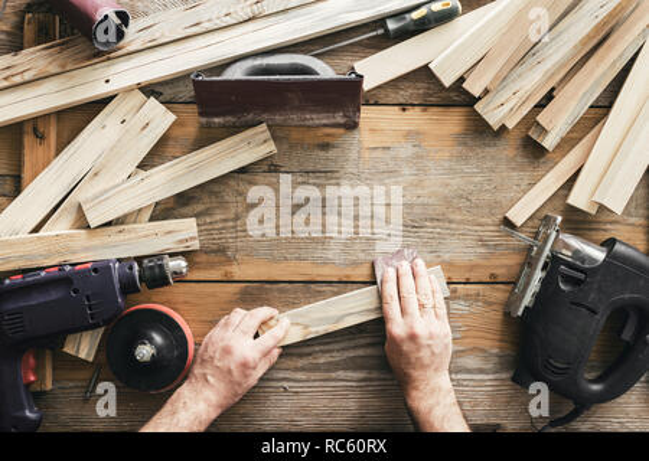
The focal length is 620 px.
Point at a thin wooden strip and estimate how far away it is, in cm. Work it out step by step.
Position in the image: (180, 175)
Edge pixels: (85, 215), (270, 137)
Size in the image = sqrt((270 - 85)^2 + (215 - 137)^2) = 201 px
Physical size: about 28.5 cm
Depth = focal length * physical size / size in the image = 620 * 28.5 / 201 = 87.9 cm
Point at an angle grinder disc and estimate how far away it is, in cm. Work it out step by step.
Position in the image: (150, 347)
Edge pixels: (146, 304), (153, 391)
Size in the image = sqrt((153 - 146)^2 + (391 - 304)^2) = 87 px
Physical size: about 12.1 cm
Depth = focal length * physical size / size in the image = 620 * 12.1 / 87 = 86.2 cm
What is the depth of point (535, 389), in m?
0.911
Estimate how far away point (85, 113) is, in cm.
88.4
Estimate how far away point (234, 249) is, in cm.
90.1
